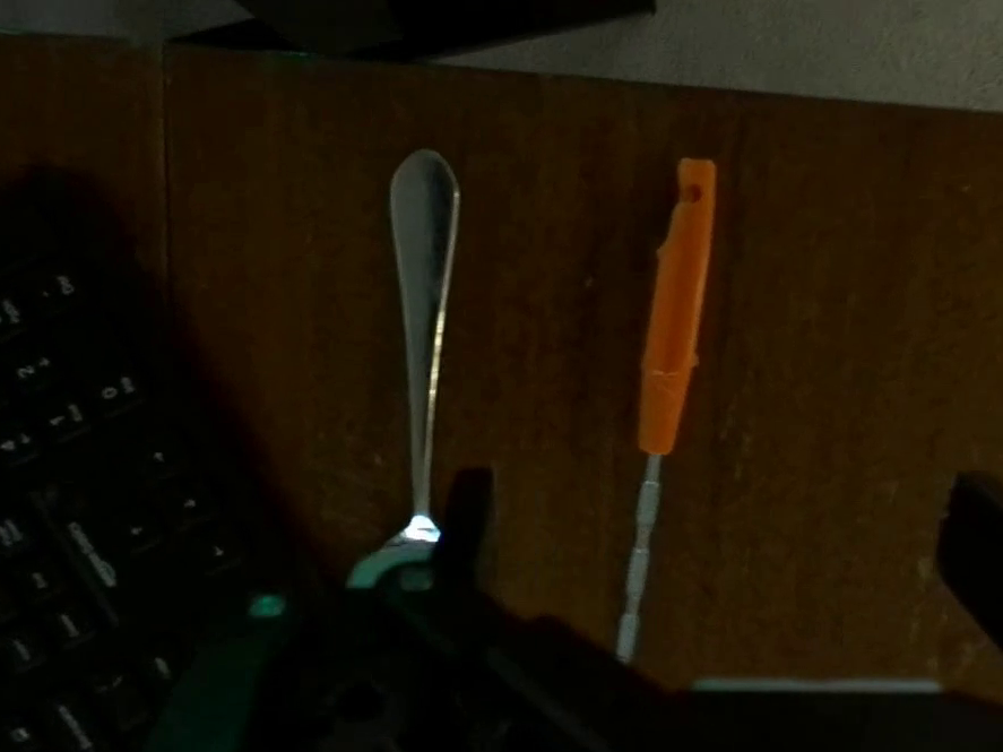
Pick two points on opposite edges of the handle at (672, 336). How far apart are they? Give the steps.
Real size ~ 10.3 cm
Edges: (656, 453), (698, 160)
Size in pixels = sqrt((698 - 656)**2 + (453 - 160)**2) = 296 px
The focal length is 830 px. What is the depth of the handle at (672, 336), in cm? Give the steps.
Distance from the camera = focal length * real size / size in pixels = 830 * 10.3 / 296 = 28.9 cm
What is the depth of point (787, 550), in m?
0.322
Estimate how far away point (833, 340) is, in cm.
30.6
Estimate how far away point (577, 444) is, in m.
0.311
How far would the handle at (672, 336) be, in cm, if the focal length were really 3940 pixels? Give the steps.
Distance from the camera = focal length * real size / size in pixels = 3940 * 10.3 / 296 = 137.1 cm
